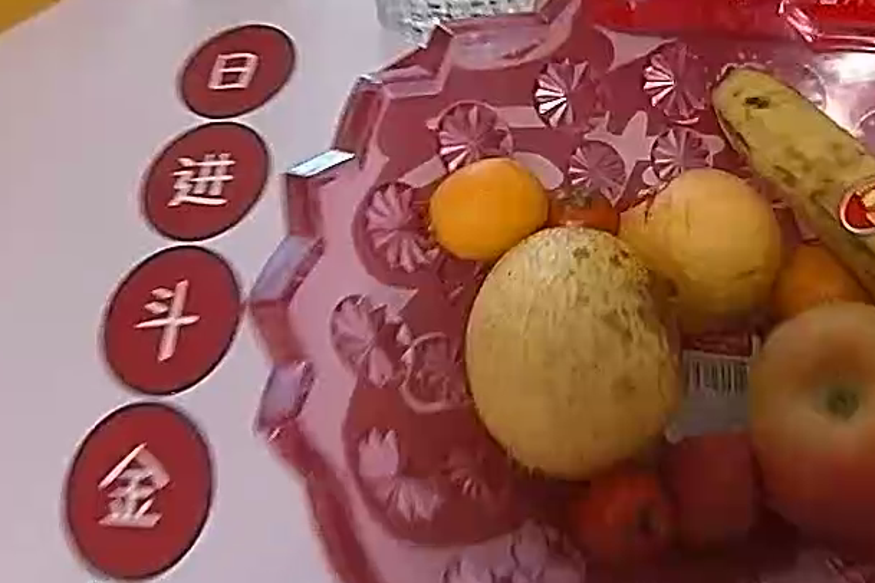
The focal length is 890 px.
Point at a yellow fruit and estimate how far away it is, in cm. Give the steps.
Location: (572, 355)
Opposite edges: (528, 237), (608, 469)
Apparent span = √((608 - 528)² + (469 - 237)²) = 245 px
True span ≈ 6.7 cm
Depth = focal length · true span / apparent span = 890 · 6.7 / 245 = 24.3 cm
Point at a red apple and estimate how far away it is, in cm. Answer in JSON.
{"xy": [851, 407], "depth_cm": 22.8}
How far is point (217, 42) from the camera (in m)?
0.379
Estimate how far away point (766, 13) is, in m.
0.300
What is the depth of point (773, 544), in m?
0.250
